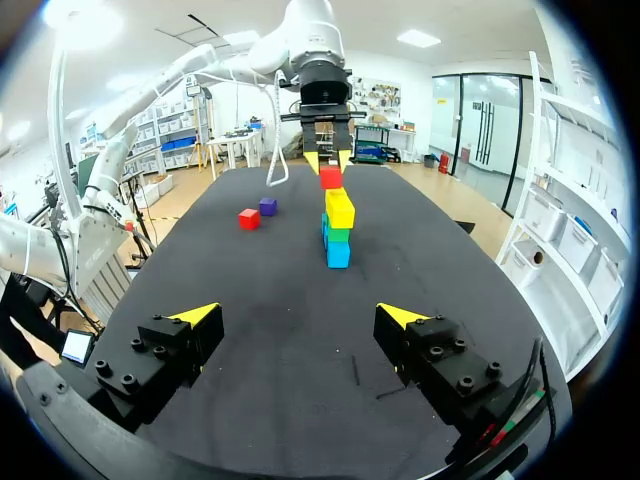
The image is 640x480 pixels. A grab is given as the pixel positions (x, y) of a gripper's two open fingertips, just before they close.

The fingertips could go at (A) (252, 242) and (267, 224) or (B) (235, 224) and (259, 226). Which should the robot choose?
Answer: B

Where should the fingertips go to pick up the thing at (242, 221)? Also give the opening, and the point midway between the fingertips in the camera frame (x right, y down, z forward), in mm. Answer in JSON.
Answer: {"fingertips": [[235, 225], [265, 220]], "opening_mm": 62, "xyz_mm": [-112, -20, 415]}

